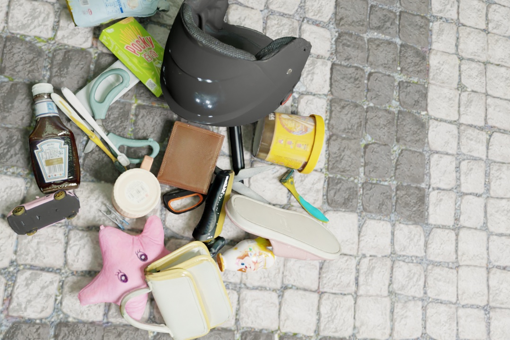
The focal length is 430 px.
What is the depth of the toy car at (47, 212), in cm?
75.1
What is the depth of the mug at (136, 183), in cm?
76.9
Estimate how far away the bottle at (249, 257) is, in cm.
82.2
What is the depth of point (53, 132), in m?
0.753
